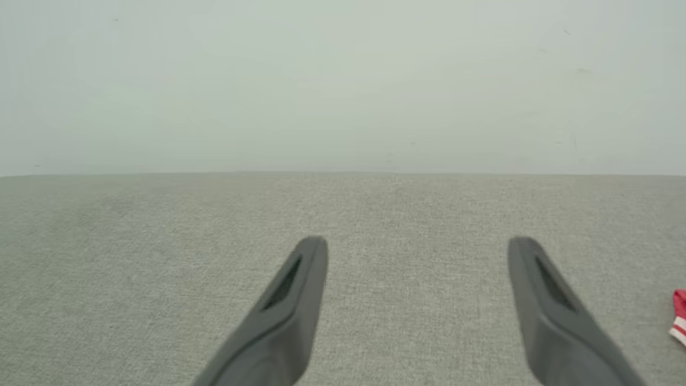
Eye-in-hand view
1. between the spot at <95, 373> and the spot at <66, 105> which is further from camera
spot at <66, 105>
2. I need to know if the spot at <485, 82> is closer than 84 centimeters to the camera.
Yes
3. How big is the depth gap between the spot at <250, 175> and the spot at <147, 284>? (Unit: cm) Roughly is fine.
20
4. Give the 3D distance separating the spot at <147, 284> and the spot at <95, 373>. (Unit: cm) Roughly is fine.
8
